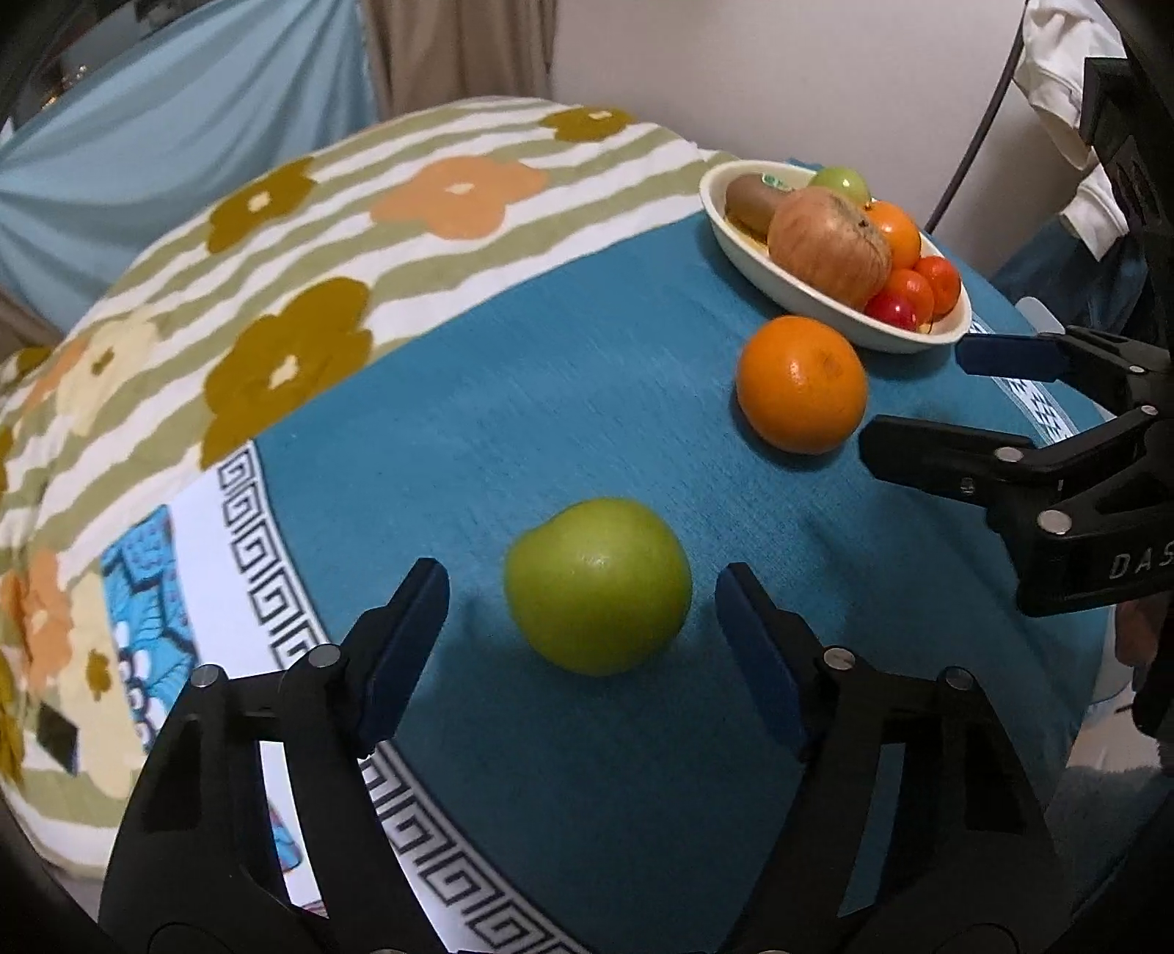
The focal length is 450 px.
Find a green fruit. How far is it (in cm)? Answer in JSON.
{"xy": [601, 581], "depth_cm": 10.4}
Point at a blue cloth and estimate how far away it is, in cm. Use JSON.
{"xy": [633, 800], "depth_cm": 11.2}
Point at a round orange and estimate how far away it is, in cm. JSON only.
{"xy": [800, 376], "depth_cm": 15.1}
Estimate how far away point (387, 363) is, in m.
0.205
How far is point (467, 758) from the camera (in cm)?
11.8
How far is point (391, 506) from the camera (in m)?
0.164
